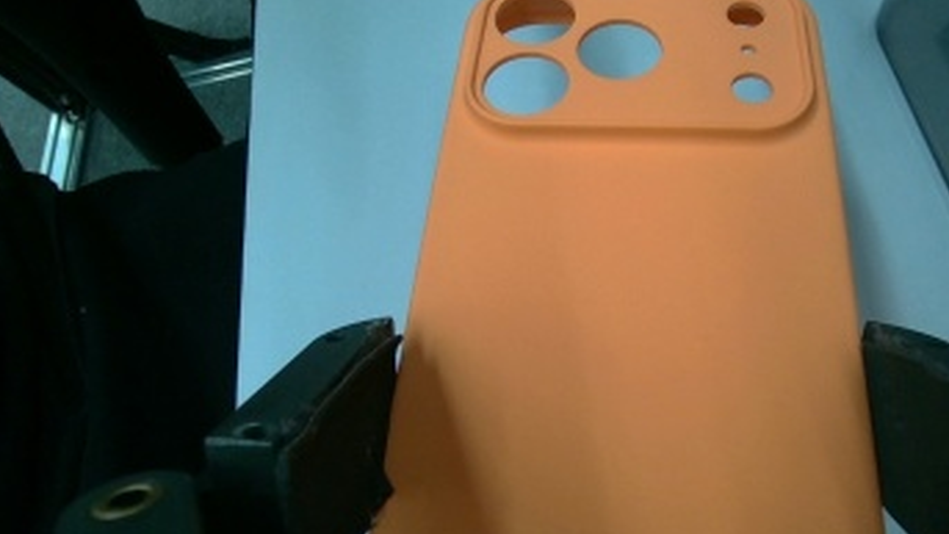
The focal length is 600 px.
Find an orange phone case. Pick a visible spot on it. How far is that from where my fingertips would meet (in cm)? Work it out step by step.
Where the fingertips would meet: pixel (611, 342), depth ≈ 11.2 cm
Orange phone case: pixel (632, 457), depth ≈ 7.8 cm
Forward = object depth − fingertip depth = 7.8 − 11.2 = -3.4 cm
Right of the fingertips ≈ 0.0 cm
Down from the fingertips ≈ 1.3 cm
Distance = √(forward² + right² + down²) = √((-3.4)² + 0.0² + 1.3²) = 3.6 cm
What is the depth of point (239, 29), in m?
1.270
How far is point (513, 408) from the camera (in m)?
0.082
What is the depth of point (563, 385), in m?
0.083
